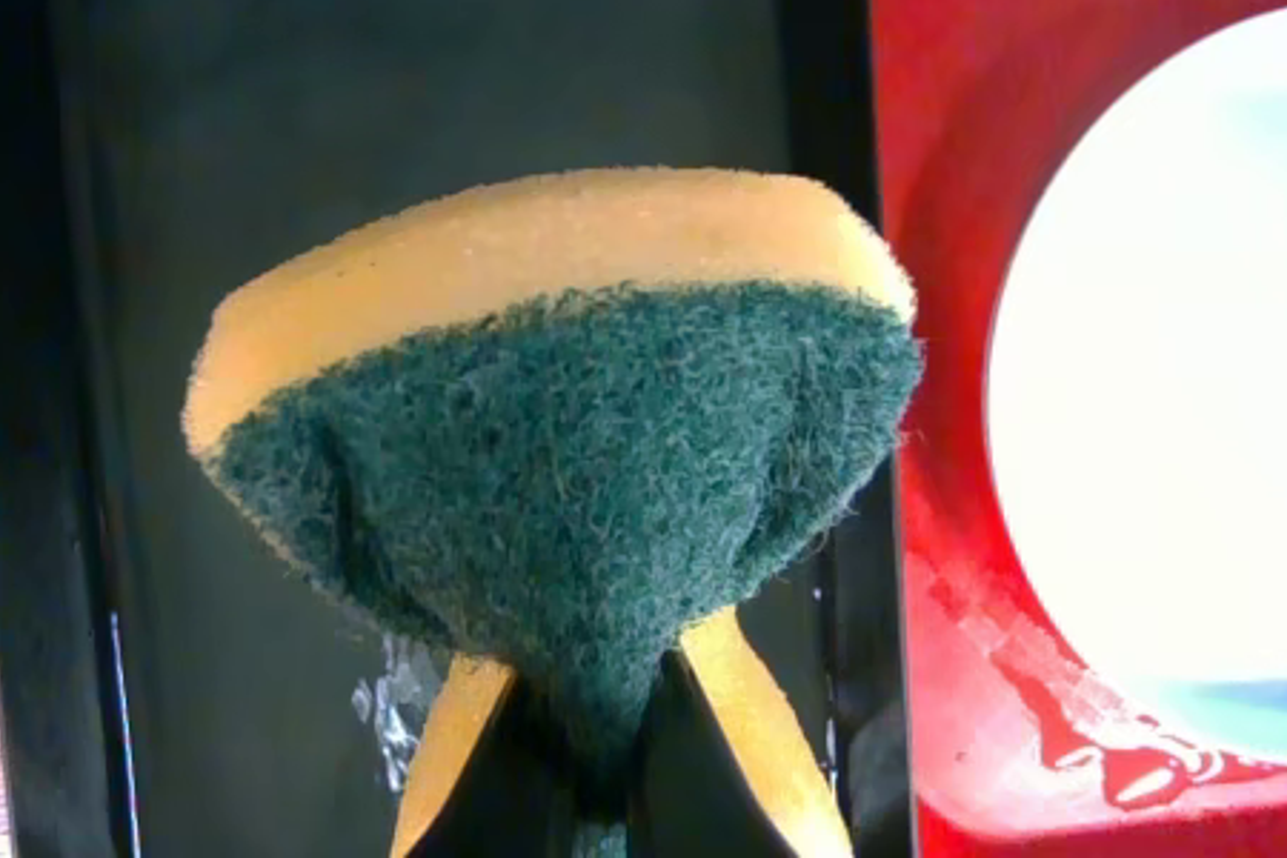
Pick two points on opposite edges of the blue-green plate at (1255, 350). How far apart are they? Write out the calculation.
Actual size ≈ 18.7 cm
Opposite edges: (1255, 18), (1255, 759)
Size in pixels = 759 − 18 = 741 px
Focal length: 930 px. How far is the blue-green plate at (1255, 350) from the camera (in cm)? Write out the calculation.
Distance from the camera = focal length × actual size / size in pixels = 930 × 18.7 / 741 = 23.5 cm
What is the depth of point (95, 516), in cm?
21.9
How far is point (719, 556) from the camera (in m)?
0.077
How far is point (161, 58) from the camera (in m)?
0.217
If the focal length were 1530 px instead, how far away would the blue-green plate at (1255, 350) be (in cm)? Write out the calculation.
Distance from the camera = focal length × actual size / size in pixels = 1530 × 18.7 / 741 = 38.6 cm
